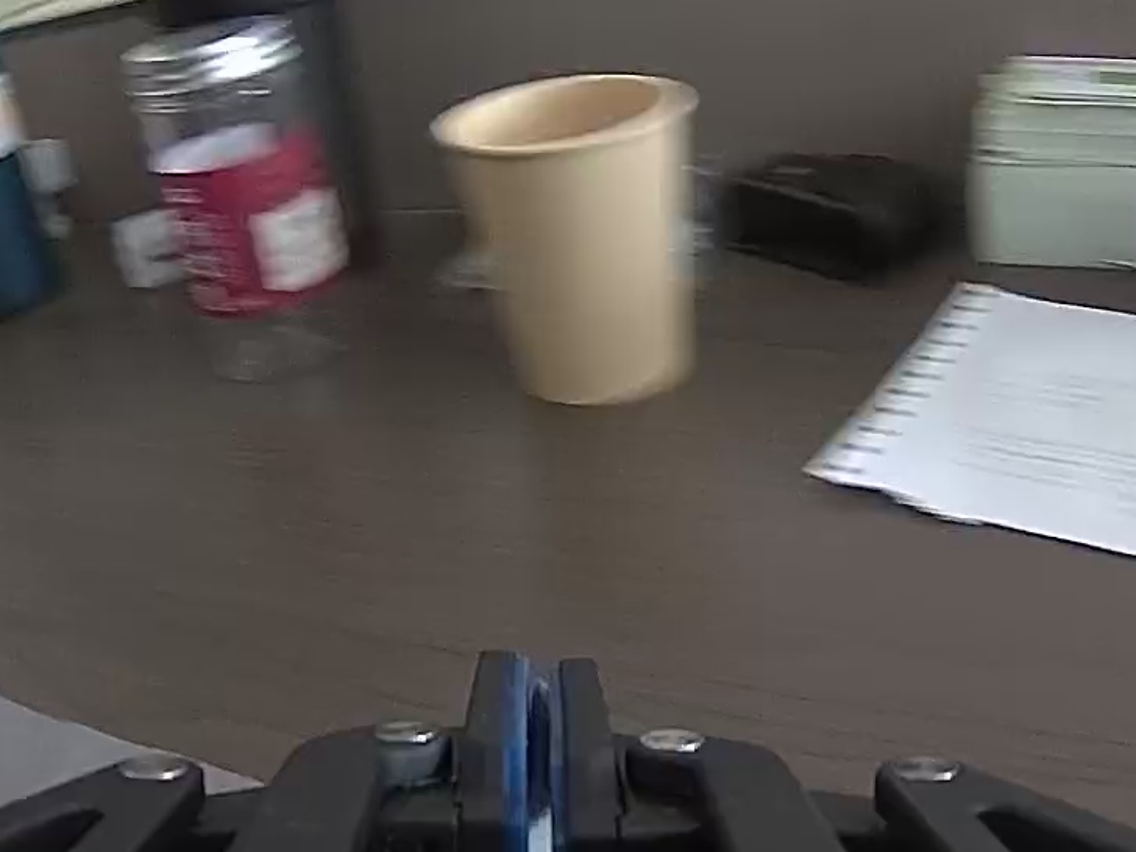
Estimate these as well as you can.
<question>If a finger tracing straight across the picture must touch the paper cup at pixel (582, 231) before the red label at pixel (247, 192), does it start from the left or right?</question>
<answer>Right</answer>
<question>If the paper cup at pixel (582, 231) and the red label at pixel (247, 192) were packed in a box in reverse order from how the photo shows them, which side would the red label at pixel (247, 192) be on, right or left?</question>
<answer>Right</answer>
